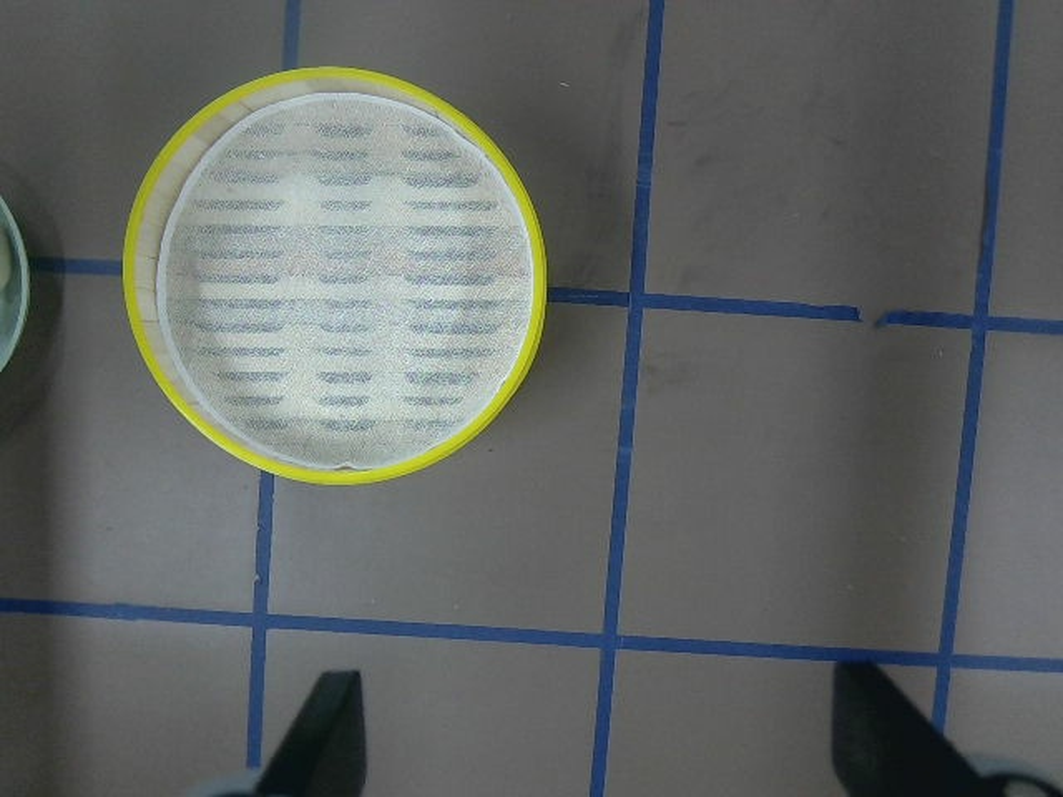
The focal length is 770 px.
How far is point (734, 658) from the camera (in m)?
0.542
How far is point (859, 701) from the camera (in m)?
0.133
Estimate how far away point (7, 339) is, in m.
0.498
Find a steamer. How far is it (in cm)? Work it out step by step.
Position in the image: (331, 475)
Edges: (175, 135), (496, 416)
Size in the image = sqrt((496 - 175)^2 + (416 - 135)^2) = 427 px
True size ≈ 23.1 cm
Distance from the camera = focal length * true size / size in the image = 770 * 23.1 / 427 = 41.7 cm
